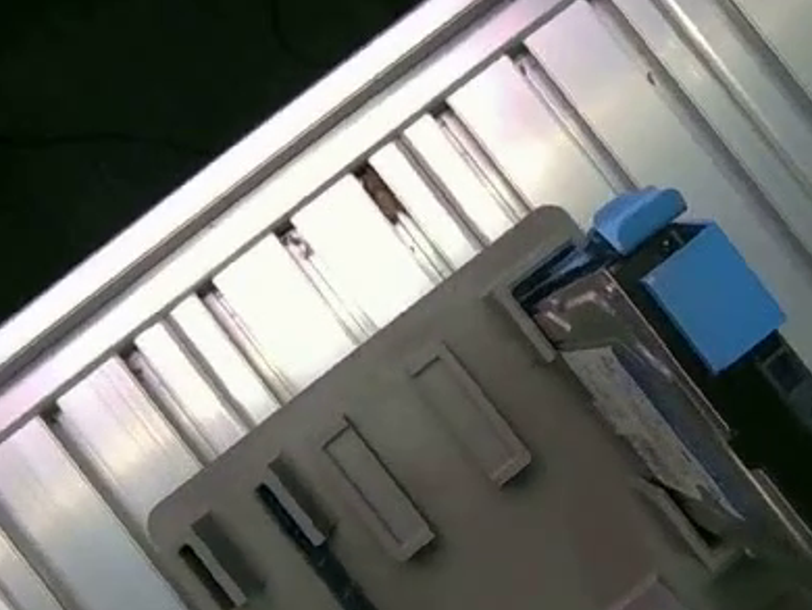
From the lens, the blue strip at (706, 288) is about 18 cm away.
